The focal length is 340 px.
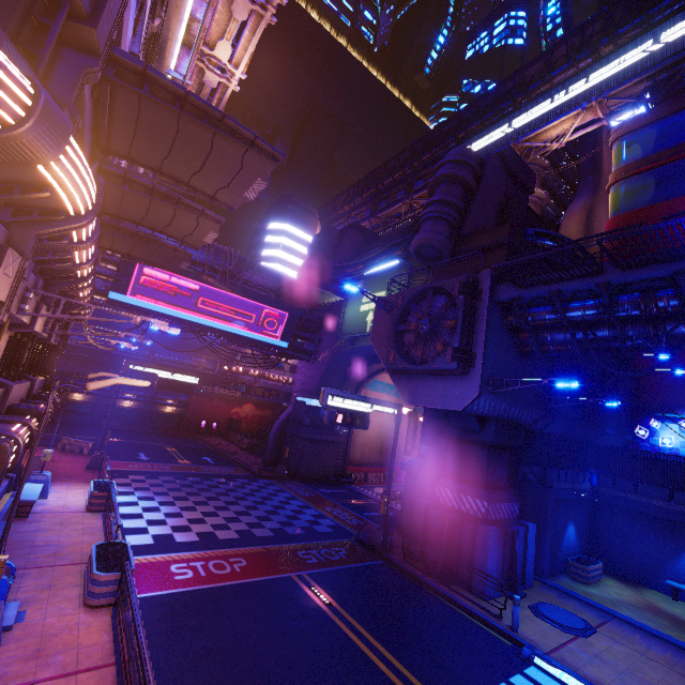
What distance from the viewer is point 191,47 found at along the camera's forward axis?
1377 centimetres

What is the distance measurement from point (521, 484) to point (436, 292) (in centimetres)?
1147

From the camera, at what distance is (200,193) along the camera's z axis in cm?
1167

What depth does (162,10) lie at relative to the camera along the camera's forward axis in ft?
29.6

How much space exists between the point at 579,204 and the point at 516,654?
149ft

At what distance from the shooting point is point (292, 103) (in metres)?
76.6

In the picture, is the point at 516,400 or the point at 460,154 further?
the point at 460,154

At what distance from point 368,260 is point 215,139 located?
23626mm

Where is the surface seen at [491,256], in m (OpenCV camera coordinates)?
(9.13, -5.27, 20.95)

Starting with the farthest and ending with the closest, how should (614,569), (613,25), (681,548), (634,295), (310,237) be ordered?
(310,237)
(613,25)
(614,569)
(681,548)
(634,295)

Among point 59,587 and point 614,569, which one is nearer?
point 59,587

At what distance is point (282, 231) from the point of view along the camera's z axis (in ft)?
193

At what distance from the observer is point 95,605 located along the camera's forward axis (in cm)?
920

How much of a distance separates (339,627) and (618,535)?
720 inches

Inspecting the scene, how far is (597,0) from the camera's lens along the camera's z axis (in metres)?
68.6

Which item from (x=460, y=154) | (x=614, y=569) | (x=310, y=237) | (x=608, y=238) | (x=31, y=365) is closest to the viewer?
(x=608, y=238)

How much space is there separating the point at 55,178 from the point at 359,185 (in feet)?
207

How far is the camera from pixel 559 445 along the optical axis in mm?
19016

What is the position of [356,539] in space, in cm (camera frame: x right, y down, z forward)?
(77, 1057, 1833)

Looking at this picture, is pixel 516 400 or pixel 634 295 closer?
pixel 634 295

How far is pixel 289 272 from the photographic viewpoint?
59562 mm

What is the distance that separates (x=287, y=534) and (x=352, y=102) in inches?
3390

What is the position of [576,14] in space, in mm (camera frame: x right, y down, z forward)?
(48309, -67765, 70750)
